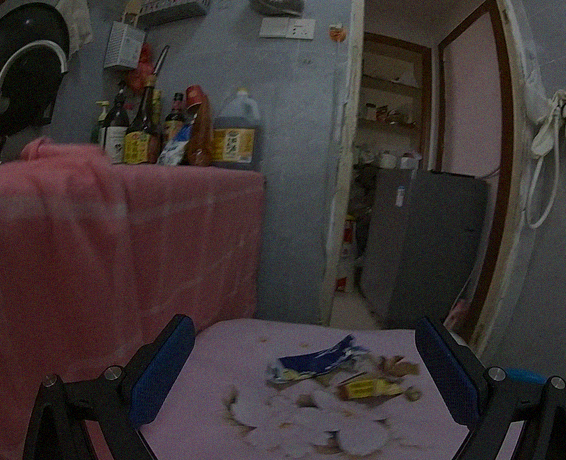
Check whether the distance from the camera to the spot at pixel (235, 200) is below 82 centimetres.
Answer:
yes
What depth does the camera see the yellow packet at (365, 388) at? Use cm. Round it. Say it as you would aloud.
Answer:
twenty-five centimetres
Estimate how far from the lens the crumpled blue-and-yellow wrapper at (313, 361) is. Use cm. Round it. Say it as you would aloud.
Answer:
thirty-two centimetres
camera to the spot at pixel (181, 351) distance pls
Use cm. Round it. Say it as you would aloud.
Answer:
nine centimetres
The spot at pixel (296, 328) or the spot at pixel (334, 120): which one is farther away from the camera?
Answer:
the spot at pixel (334, 120)
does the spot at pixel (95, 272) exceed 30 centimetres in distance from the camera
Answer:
no
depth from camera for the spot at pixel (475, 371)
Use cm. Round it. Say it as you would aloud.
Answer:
six centimetres
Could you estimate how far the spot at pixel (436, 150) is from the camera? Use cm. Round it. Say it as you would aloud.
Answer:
one hundred seventy-one centimetres
